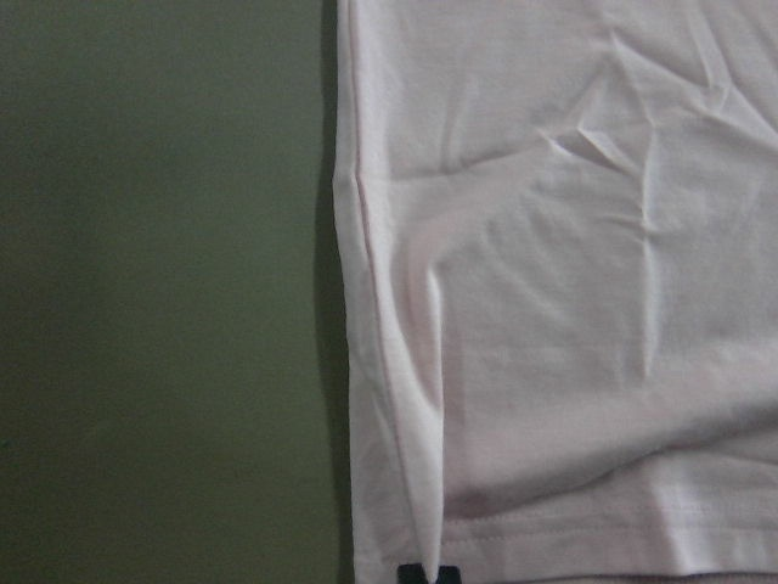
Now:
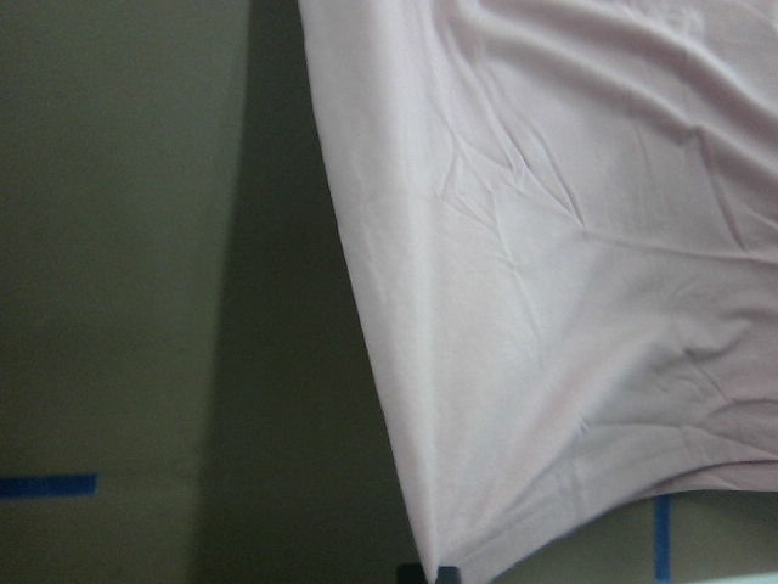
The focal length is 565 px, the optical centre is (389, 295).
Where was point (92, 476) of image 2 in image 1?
out of view
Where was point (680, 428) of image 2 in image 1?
out of view
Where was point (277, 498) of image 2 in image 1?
out of view
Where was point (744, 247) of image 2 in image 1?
out of view
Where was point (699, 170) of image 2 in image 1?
out of view
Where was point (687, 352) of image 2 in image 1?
out of view
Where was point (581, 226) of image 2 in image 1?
out of view
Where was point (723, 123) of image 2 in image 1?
out of view
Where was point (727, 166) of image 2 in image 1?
out of view
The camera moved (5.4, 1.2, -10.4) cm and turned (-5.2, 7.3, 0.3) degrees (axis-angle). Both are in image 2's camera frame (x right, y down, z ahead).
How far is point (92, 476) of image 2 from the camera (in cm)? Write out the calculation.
Match in image 1: out of view, so can't triangulate
Estimated depth ~ 26.4 cm
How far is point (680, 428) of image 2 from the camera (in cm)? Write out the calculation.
Match in image 1: out of view, so can't triangulate
Estimated depth ~ 31.8 cm
